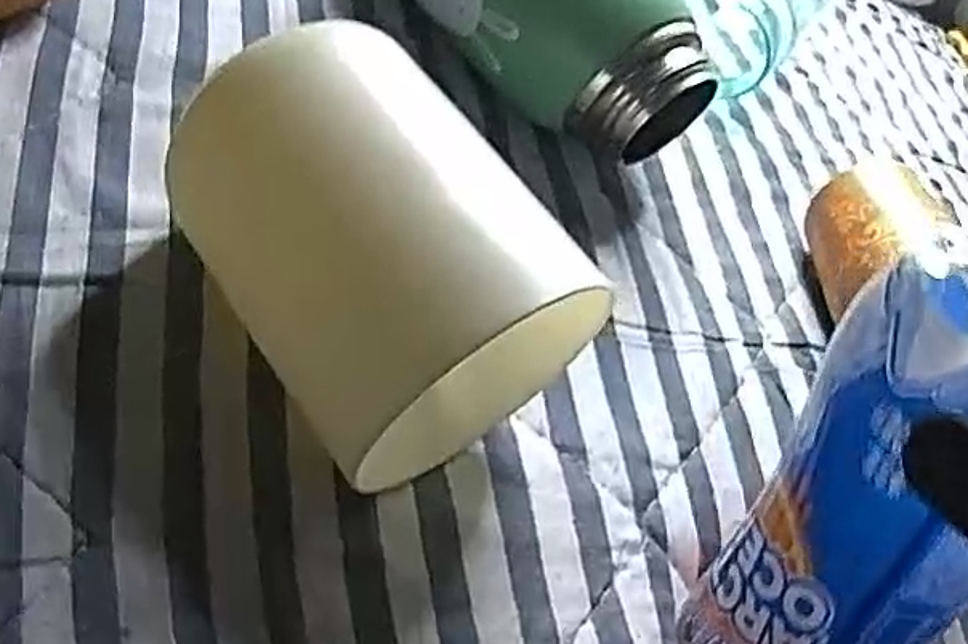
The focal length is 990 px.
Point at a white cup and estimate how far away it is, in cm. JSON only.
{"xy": [411, 295], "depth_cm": 19.7}
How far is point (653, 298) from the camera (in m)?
0.33
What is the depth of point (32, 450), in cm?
21.0
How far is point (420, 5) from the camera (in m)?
0.34
